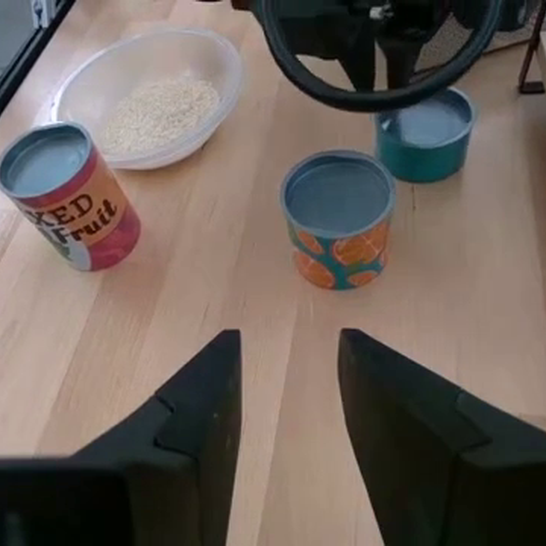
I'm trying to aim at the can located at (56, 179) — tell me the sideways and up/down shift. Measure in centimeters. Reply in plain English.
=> Slide 12.9 centimeters left and 0.2 centimeters up.
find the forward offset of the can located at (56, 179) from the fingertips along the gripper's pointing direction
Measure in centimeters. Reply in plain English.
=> About 20.5 centimeters along the axis.
